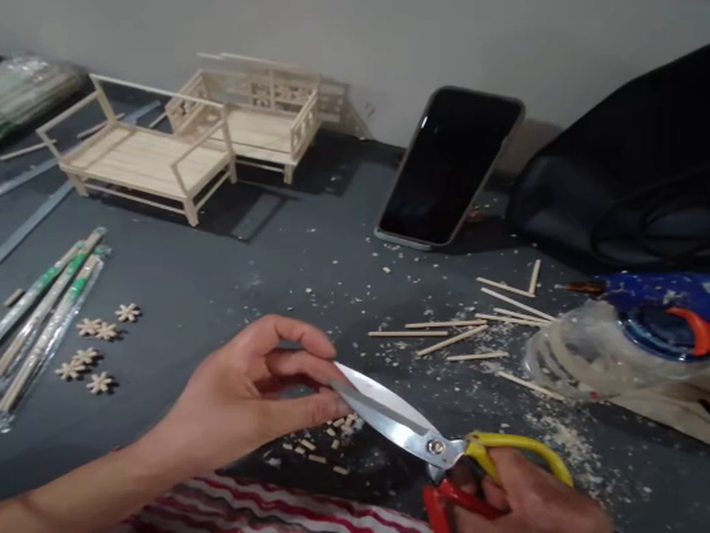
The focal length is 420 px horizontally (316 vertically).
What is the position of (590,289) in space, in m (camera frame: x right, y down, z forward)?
(0.133, 0.020, 0.257)

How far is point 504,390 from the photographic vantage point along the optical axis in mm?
337

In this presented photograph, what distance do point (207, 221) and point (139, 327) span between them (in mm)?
165

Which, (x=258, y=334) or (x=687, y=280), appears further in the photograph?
(x=687, y=280)

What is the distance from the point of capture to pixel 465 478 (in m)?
0.256

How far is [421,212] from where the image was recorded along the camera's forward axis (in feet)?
1.367

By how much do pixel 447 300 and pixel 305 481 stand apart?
0.236 metres

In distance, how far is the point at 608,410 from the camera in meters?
0.339

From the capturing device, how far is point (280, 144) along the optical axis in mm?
480

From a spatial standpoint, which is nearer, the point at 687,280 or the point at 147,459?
the point at 147,459

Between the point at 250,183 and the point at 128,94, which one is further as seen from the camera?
the point at 128,94

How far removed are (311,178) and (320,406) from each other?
0.367 meters

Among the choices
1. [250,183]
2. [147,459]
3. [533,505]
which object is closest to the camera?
[147,459]

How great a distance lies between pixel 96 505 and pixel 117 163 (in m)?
0.385

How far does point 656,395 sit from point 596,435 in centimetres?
7.2

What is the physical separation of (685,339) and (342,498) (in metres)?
0.252

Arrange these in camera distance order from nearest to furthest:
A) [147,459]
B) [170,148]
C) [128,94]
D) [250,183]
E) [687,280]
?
[147,459] → [687,280] → [170,148] → [250,183] → [128,94]

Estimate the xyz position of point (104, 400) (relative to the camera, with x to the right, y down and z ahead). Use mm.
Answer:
(-195, 135, 290)

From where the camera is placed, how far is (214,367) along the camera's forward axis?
0.686 feet

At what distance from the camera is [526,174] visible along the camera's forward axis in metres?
0.458

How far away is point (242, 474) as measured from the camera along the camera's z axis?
26.1 cm

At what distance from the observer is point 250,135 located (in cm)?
48.3

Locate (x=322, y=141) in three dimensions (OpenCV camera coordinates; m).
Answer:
(-0.043, -0.188, 0.537)
